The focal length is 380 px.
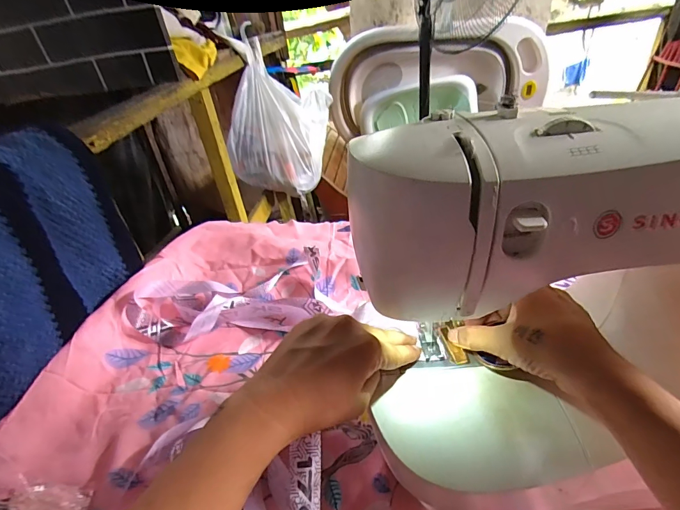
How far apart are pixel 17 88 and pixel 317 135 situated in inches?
28.89

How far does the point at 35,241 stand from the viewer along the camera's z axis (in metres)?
0.398

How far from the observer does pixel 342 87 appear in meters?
1.565

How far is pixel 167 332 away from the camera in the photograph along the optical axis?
49.3 centimetres

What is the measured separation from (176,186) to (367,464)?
1.959 m

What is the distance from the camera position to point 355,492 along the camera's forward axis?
0.317 metres

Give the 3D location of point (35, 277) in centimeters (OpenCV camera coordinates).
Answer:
(-30.6, 2.2, 38.6)

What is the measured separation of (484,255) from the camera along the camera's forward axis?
0.215 m

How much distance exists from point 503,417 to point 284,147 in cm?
106.3

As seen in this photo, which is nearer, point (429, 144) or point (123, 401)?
point (429, 144)

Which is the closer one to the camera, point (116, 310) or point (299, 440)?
point (299, 440)

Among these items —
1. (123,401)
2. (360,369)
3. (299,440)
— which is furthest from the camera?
(123,401)

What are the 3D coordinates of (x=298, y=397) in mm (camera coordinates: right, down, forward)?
(-26, 88, 237)

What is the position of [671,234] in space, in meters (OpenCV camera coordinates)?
(0.178, -0.011, 0.207)

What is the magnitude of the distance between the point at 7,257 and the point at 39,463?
191 millimetres

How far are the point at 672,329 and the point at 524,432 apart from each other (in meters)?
0.129

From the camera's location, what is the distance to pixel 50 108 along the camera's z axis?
0.804 m

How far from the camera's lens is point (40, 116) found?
2.684ft

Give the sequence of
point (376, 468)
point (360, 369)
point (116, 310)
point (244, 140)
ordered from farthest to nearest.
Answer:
point (244, 140), point (116, 310), point (376, 468), point (360, 369)

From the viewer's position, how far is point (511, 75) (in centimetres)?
149.9

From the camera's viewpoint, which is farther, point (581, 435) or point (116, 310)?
point (116, 310)

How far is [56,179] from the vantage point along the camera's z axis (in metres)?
0.433

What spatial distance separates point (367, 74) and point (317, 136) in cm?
54.7
